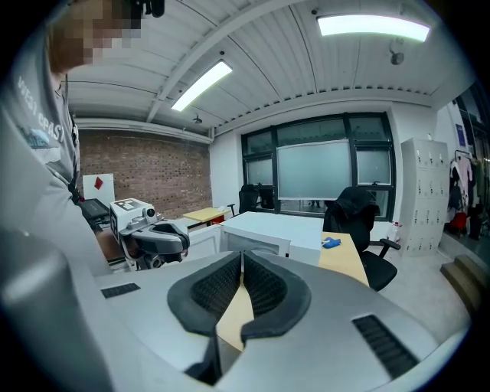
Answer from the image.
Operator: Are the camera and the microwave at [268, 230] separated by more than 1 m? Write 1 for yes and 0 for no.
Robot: 0
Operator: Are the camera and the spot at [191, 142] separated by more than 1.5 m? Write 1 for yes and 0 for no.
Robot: 1
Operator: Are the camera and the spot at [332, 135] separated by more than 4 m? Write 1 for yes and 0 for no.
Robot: 0
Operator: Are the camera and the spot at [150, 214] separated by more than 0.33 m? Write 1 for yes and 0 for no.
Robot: 0
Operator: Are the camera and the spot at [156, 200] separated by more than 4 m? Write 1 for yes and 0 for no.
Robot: 0
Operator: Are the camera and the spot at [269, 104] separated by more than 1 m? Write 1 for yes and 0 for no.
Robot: 1
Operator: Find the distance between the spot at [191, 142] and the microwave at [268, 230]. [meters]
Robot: approximately 3.56 m
